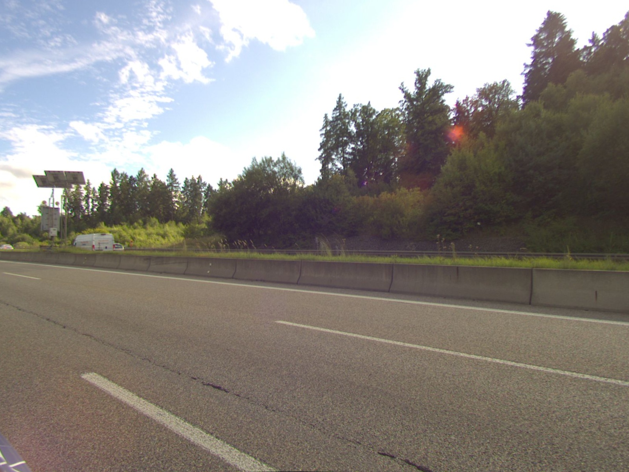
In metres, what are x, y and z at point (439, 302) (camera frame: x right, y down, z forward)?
(2.94, 1.53, 9.42)

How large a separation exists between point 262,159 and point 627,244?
119 ft

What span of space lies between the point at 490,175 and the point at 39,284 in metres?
31.8

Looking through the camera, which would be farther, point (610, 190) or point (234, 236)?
point (234, 236)

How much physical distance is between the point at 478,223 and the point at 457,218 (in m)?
2.25

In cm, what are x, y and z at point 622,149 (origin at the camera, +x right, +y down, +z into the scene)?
(1876, -515, 2487)

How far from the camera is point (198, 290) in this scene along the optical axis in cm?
1230

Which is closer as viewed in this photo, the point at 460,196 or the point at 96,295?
the point at 96,295

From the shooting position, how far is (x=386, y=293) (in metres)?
11.0

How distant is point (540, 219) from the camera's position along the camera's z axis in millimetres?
30842

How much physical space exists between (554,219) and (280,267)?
26.1 m

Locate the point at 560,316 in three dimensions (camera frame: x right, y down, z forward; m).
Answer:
(4.63, 1.46, 7.63)

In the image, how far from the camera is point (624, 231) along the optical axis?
27006 millimetres

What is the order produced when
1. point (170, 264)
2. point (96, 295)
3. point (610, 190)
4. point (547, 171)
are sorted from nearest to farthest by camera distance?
1. point (96, 295)
2. point (170, 264)
3. point (610, 190)
4. point (547, 171)

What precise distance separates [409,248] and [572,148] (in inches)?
587

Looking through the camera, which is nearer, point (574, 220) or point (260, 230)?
point (574, 220)

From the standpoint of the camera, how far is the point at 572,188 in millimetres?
30866

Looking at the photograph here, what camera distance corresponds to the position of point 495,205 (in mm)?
32718

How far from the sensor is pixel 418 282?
35.4 ft

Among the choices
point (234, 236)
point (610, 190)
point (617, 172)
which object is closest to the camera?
point (617, 172)

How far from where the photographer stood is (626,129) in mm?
25181

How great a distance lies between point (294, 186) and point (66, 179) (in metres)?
23.2

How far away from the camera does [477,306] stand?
29.2ft
